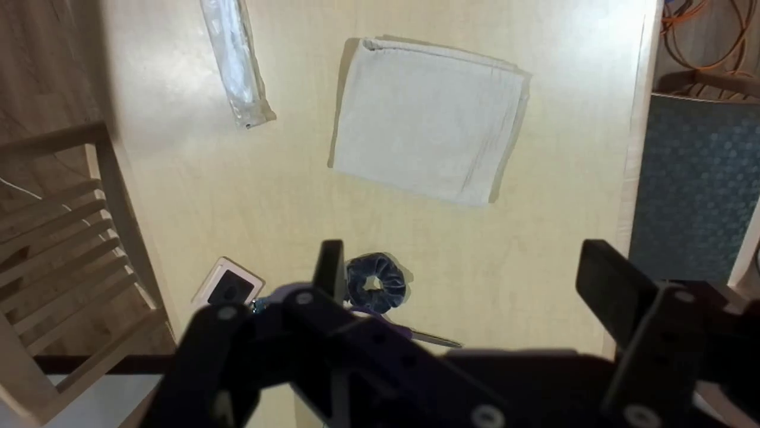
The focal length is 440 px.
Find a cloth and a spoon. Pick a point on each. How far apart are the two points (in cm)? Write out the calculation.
Cloth: pixel (429, 121), depth ≈ 57.5 cm
Spoon: pixel (233, 59), depth ≈ 56.9 cm
Gap in the image plane ≈ 26.9 cm
Depth gap = 57.5 − 56.9 = 0.6 cm
Straight-line distance = √(gap in the image plane² + depth gap²) = √(26.9² + 0.6²) = 26.9 cm
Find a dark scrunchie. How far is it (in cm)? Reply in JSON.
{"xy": [375, 283], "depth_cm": 69.4}
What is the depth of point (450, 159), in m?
0.592
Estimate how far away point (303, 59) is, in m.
0.573
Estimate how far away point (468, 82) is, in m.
0.549
